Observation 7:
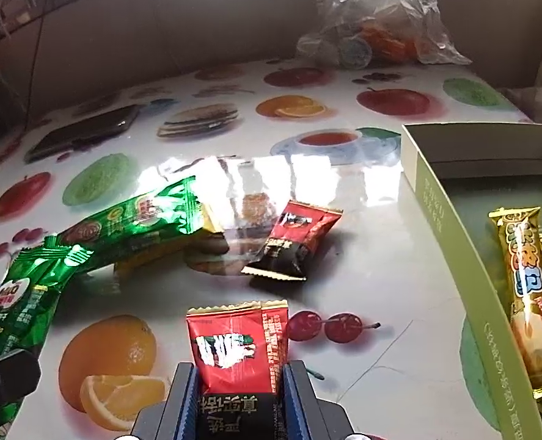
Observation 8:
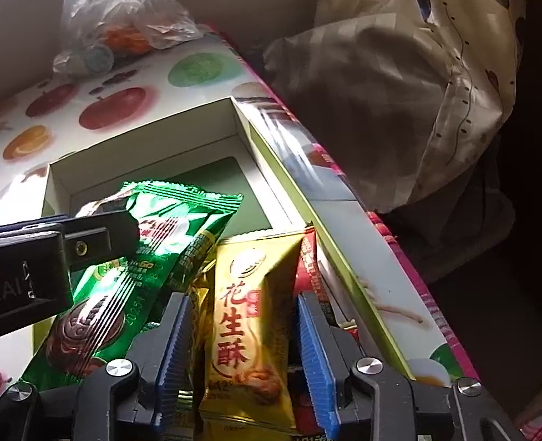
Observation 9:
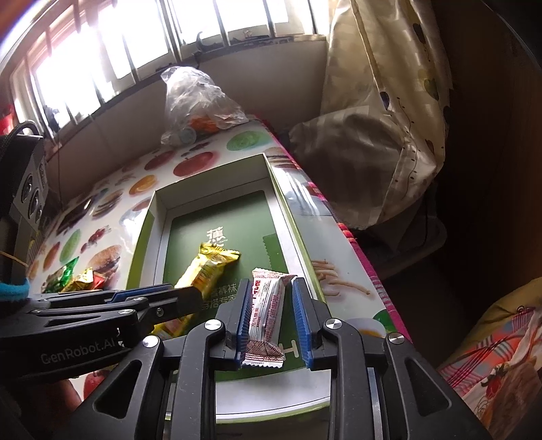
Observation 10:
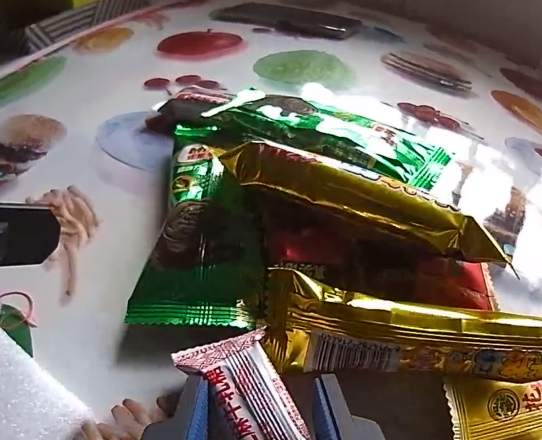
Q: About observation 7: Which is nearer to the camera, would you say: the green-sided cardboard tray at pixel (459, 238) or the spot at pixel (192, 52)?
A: The green-sided cardboard tray at pixel (459, 238)
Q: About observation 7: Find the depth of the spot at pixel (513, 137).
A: 25.8cm
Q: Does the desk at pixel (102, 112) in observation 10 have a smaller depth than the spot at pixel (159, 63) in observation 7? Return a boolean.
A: True
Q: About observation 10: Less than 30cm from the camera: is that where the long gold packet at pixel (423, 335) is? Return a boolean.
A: True
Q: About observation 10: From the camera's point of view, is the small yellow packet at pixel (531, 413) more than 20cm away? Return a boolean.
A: False
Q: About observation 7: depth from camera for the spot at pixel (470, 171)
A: 26.5cm
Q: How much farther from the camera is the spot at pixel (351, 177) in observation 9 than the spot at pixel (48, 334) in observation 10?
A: 33.7cm
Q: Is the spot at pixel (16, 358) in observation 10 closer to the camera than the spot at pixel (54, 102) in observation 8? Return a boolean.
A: True
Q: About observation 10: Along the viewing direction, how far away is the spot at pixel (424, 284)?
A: 14.4cm
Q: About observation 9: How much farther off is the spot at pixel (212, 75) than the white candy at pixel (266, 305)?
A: 32.2cm
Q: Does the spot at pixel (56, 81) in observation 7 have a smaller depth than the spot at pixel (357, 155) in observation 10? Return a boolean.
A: False
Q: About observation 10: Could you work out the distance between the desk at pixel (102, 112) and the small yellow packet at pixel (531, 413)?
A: 29.9cm
